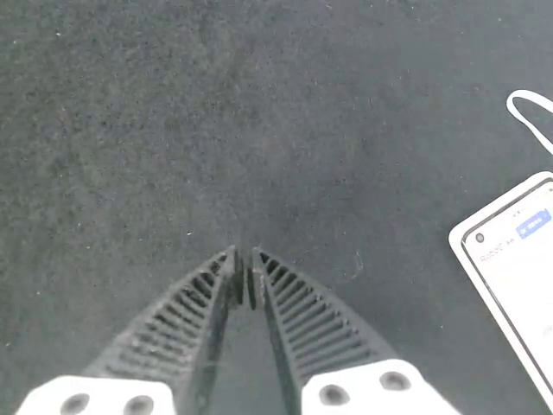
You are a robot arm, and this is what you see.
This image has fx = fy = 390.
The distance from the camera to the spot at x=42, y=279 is 18 cm.
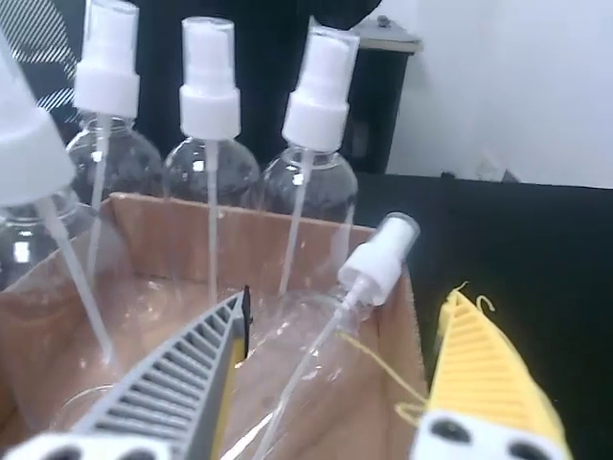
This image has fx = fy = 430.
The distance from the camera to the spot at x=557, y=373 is 24 cm.
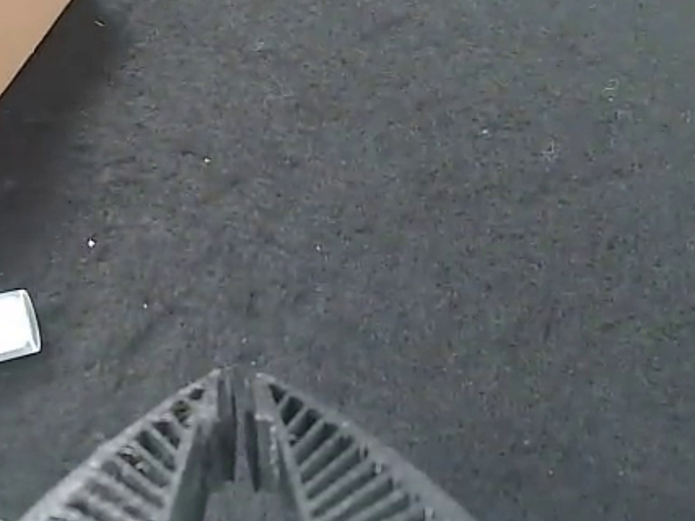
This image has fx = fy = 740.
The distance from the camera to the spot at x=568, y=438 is 23 cm.
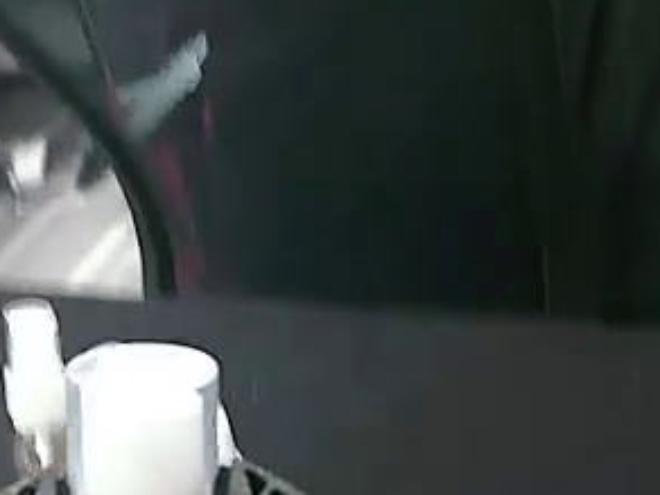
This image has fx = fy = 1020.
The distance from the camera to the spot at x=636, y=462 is 40 cm.
